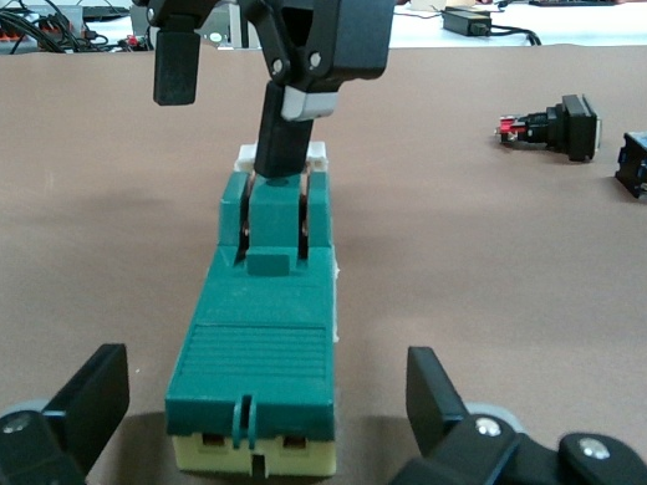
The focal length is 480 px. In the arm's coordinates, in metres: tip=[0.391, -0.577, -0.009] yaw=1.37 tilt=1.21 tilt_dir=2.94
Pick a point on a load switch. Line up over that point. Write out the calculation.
Load switch: pixel (255, 350)
Spot straight below the gripper: (267, 374)
Gap right in the picture: about -0.001 m
Gap up in the picture: about -0.021 m (measured parallel to the ground, though from here the point appears above the landing spot)
Picture right, in the arm's axes = (cos(yaw), sin(yaw)) = (cos(1.37), sin(1.37)) = (0.199, 0.980)
Picture up, in the arm's axes = (-sin(yaw), cos(yaw)) = (-0.980, 0.199)
Move = gap right * picture right + gap up * picture up = -0.001 * (0.199, 0.980) + (-0.021) * (-0.980, 0.199) = (0.020, -0.005) m
Goal = tip + move = (0.391, -0.577) + (0.020, -0.005) = (0.411, -0.582) m
Distance to move = sqrt(0.020^2 + (-0.005)^2) = 0.021 m
Lined up before moving (within 0.02 m)? 0.021 >= 0.02, so no
